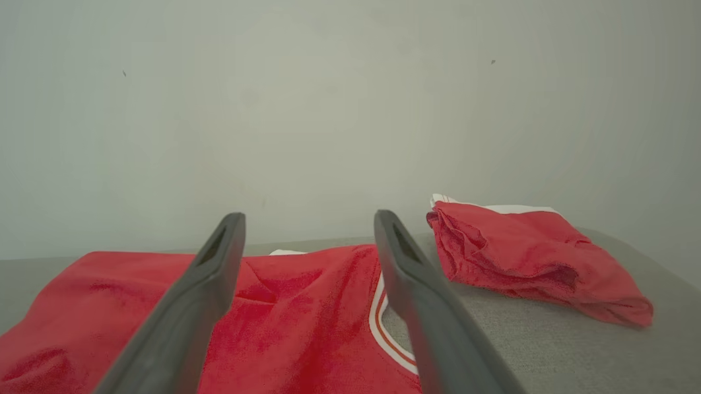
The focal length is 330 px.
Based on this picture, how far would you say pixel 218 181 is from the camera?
549 millimetres

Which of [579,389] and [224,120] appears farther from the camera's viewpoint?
[224,120]

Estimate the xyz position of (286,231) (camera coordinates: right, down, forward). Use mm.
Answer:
(-119, 64, 584)

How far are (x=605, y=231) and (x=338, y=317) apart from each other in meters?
0.572

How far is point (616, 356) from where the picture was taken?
0.771 ft

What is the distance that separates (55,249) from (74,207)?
11.9 cm

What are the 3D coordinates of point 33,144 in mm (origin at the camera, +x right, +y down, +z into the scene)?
(-574, -96, 521)

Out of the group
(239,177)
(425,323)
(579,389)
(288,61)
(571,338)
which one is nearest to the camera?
(425,323)

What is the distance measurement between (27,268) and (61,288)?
273 mm

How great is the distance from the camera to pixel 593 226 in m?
0.586

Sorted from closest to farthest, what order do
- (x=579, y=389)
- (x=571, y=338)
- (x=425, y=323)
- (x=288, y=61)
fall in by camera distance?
(x=425, y=323) < (x=579, y=389) < (x=571, y=338) < (x=288, y=61)

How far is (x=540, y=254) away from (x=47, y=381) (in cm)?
35.1

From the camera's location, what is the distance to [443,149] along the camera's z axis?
0.540 m

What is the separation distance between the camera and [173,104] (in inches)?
19.91

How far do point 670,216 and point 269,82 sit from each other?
28.58 inches

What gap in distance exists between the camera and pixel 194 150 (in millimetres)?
530

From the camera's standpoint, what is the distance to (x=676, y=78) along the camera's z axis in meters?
0.512

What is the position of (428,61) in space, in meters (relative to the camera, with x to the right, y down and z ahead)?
(0.115, -0.203, 0.498)

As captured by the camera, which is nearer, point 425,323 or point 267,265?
point 425,323

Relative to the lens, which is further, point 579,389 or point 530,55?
point 530,55

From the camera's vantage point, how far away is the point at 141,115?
51.0 cm

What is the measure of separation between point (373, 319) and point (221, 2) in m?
0.484

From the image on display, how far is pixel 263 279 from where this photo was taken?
0.887 ft
